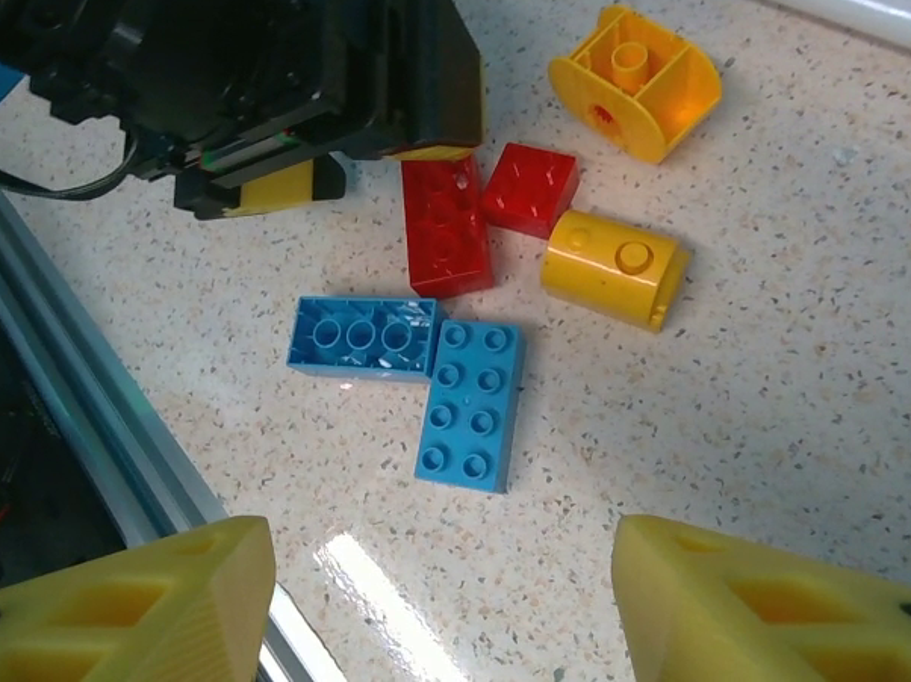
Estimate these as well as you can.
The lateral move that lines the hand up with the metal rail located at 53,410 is 20.7 cm left.
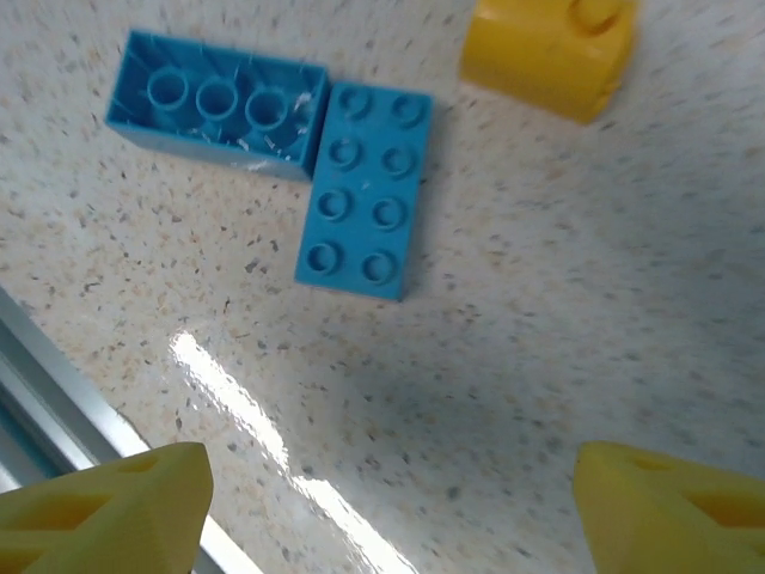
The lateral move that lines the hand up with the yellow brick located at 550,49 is 4.6 cm right.
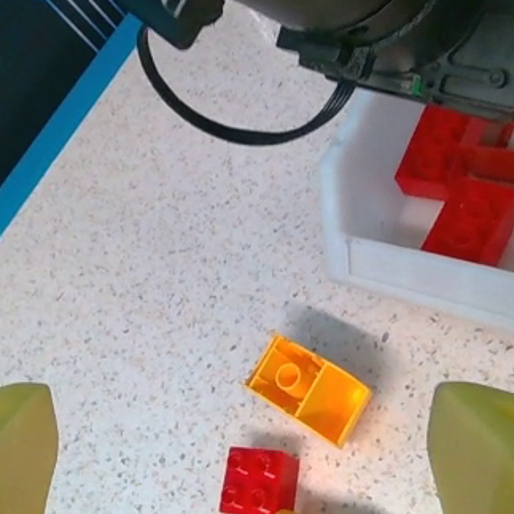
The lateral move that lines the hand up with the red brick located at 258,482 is 1.1 cm right.
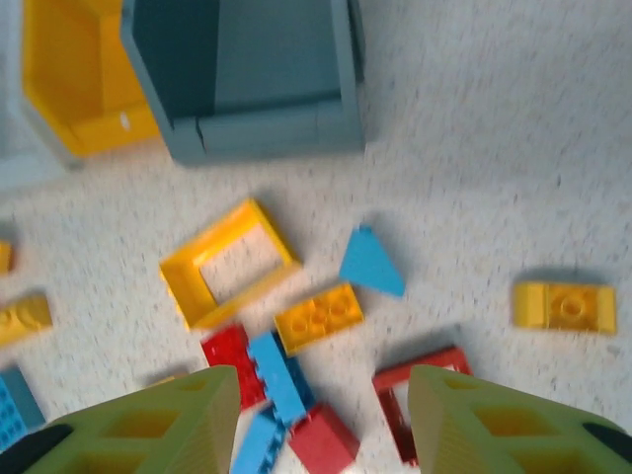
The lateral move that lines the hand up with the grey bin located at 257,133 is 4.7 cm left.
